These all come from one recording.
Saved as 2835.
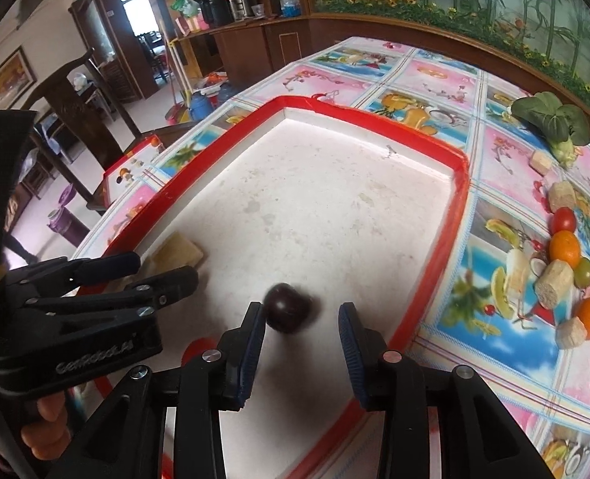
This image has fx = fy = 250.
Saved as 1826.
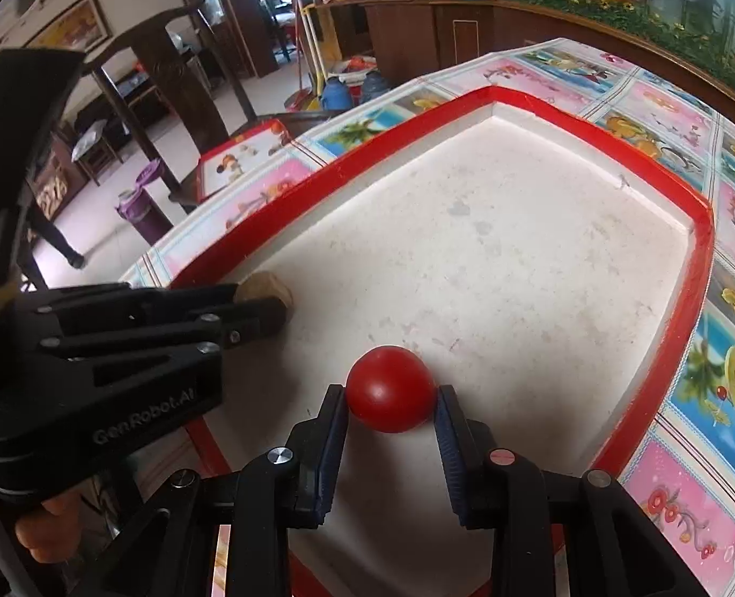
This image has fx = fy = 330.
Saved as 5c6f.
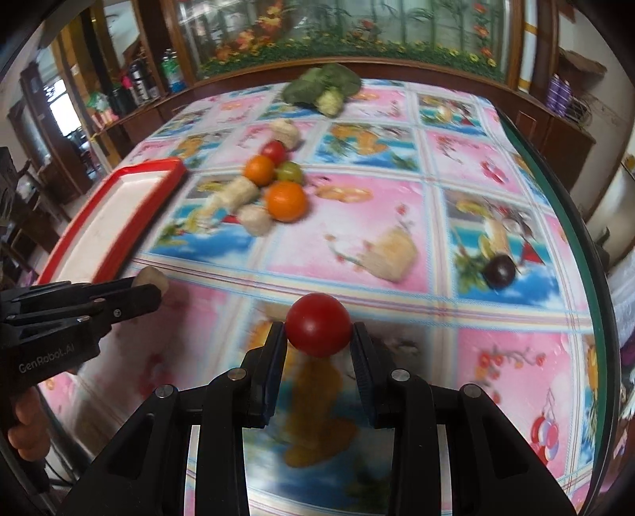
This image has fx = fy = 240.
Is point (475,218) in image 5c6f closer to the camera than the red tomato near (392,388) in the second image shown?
No
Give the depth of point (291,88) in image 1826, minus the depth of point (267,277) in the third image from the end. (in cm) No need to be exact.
213 centimetres
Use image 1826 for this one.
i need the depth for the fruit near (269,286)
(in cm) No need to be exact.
16 centimetres
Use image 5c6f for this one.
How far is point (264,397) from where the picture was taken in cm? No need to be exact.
7 centimetres
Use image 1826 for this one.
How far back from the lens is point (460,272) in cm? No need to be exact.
16 centimetres
